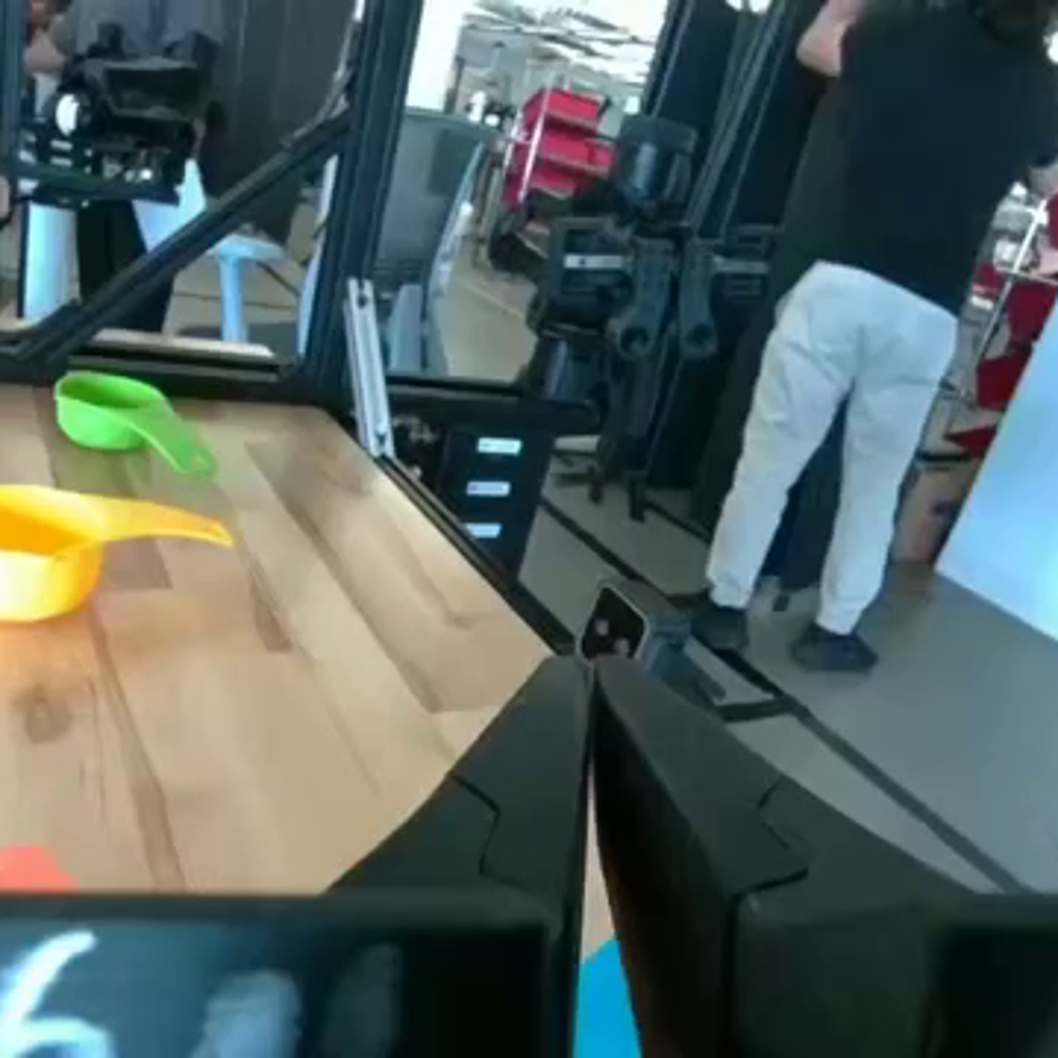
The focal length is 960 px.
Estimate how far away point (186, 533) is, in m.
0.47
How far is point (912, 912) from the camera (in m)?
0.04
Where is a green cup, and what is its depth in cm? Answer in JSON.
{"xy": [121, 415], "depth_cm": 60.5}
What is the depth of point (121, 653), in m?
0.42
